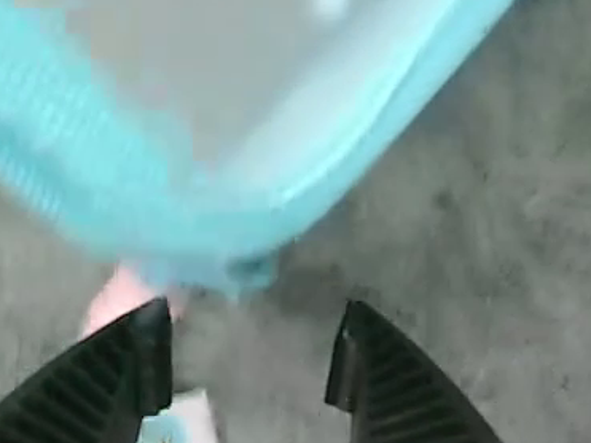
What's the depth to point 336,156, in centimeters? Around 11.2 centimeters
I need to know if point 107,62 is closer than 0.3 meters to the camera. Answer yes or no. Yes
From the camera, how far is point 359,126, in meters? Around 0.112 meters
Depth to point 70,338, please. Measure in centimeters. Around 16.0 centimeters
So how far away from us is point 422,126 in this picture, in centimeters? Around 16.4 centimeters
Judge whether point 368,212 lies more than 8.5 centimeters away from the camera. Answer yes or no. Yes
